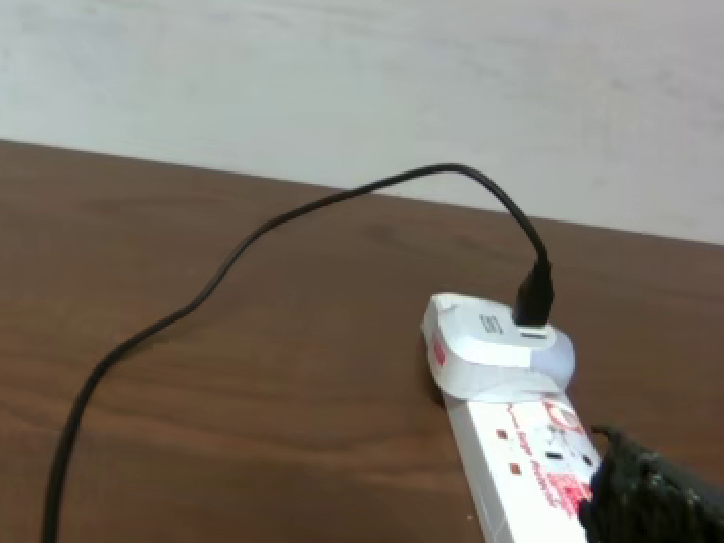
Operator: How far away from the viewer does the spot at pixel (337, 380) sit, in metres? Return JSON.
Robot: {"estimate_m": 0.377}
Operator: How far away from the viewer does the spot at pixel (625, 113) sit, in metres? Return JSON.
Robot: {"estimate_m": 0.629}
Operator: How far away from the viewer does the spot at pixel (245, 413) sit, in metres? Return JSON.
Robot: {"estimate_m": 0.338}
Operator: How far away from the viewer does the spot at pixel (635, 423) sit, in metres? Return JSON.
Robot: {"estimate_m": 0.404}
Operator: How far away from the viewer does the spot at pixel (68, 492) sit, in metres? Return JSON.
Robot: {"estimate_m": 0.271}
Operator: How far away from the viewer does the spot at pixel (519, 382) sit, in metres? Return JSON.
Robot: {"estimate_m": 0.352}
